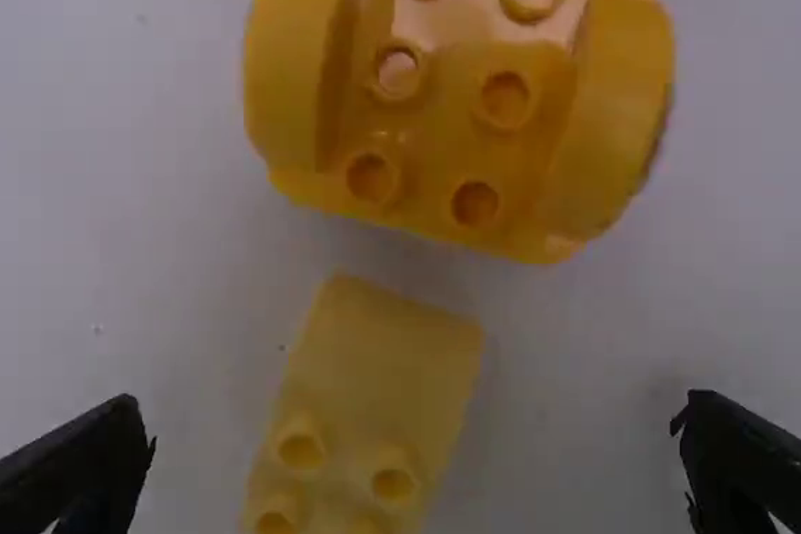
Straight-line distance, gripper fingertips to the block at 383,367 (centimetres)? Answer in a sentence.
It measures 1.2cm.
